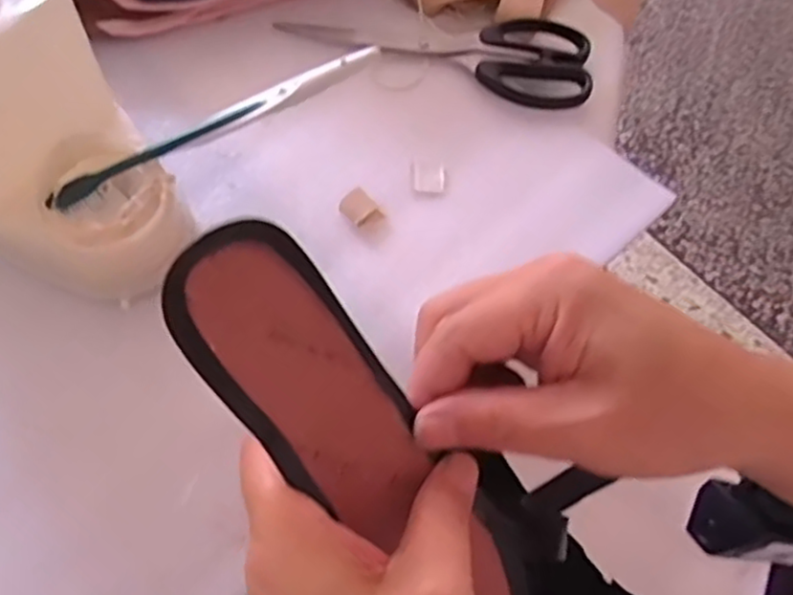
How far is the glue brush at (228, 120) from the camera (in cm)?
36.0
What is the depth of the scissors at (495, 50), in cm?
45.5
